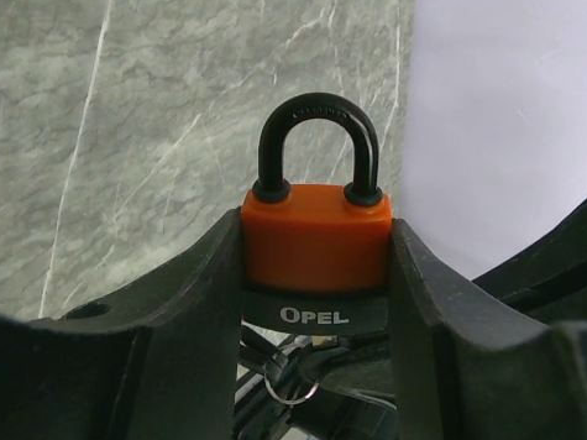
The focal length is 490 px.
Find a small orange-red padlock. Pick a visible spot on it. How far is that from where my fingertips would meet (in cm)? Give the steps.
Where the fingertips would meet: pixel (323, 226), depth ≈ 14.9 cm
Small orange-red padlock: pixel (315, 239), depth ≈ 12.7 cm
Ahead = object depth - fingertip depth = 12.7 - 14.9 = -2.2 cm
Right of the fingertips ≈ -0.1 cm
Down from the fingertips ≈ 0.1 cm
Straight-line distance = sqrt(ahead^2 + right^2 + down^2) = sqrt((-2.2)^2 + (-0.1)^2 + 0.1^2) = 2.2 cm
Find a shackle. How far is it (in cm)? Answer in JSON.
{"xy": [308, 106], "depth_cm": 12.2}
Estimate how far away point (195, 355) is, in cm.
8.8
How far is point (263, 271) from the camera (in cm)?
13.0
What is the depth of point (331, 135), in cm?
50.3
